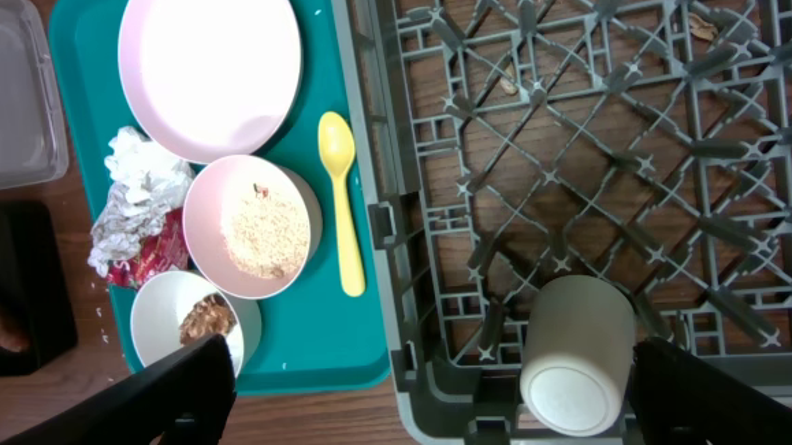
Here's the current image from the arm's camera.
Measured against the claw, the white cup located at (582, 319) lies right.
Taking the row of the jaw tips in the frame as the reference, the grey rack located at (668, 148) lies above it.
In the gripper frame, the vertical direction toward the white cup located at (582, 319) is down.
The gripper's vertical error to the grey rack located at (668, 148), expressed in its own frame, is 2.9cm down.
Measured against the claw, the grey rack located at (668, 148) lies right.
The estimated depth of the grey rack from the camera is 31.7cm.
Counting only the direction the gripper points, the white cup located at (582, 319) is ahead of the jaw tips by 14.7cm.
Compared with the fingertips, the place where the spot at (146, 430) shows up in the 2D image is lower.
